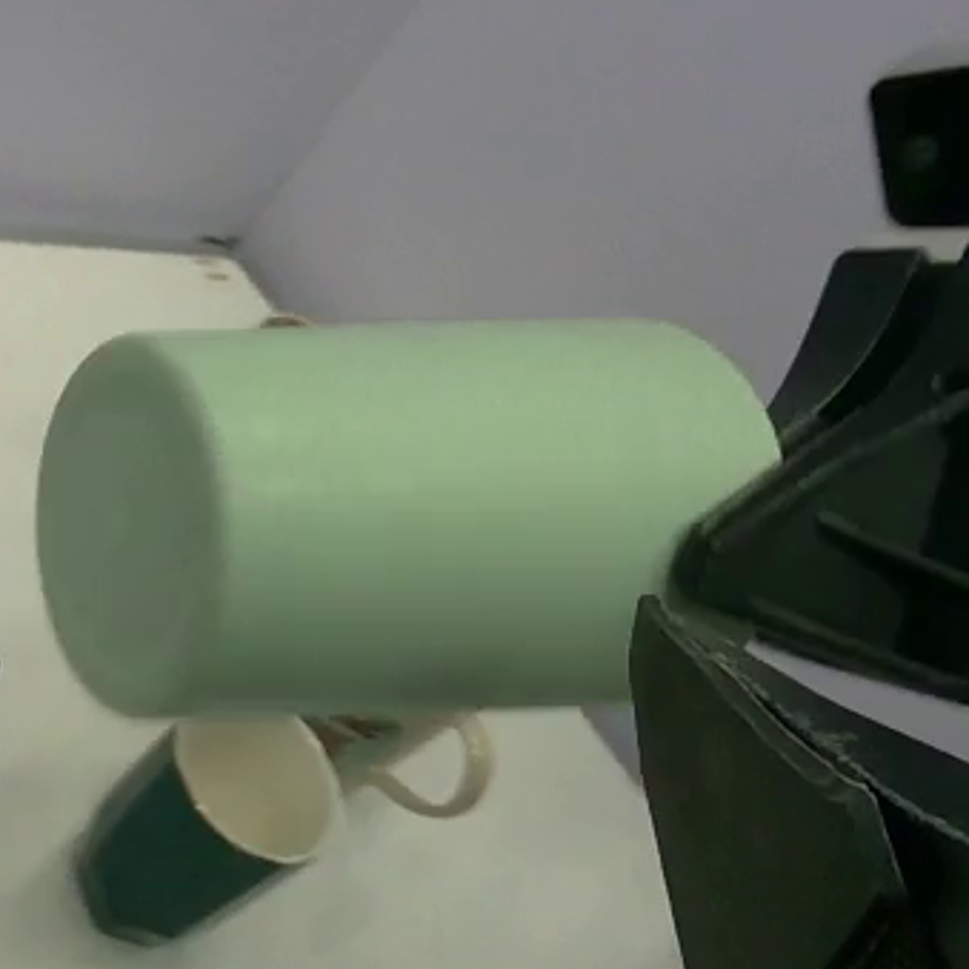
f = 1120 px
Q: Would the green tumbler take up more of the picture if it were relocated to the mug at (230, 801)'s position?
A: no
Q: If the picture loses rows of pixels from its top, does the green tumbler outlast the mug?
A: no
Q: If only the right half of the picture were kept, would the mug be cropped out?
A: yes
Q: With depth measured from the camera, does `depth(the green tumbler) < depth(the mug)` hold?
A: yes
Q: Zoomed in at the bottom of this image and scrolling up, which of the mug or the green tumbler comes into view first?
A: the mug
